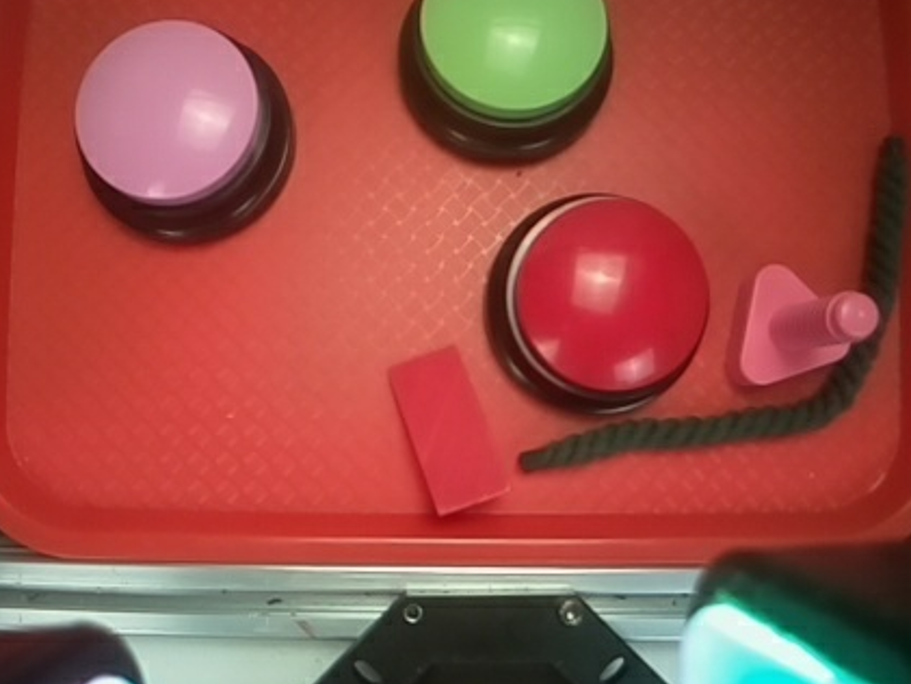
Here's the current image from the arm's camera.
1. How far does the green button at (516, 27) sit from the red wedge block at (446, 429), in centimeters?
Straight line: 15.4 cm.
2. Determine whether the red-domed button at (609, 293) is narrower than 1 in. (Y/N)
N.
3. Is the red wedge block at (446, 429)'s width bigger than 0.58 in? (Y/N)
Y.
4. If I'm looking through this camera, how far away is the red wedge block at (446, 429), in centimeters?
About 28.3 cm from the camera.
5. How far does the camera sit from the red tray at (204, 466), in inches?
Around 11.2 in.
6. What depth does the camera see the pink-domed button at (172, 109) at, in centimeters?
25.5 cm from the camera.
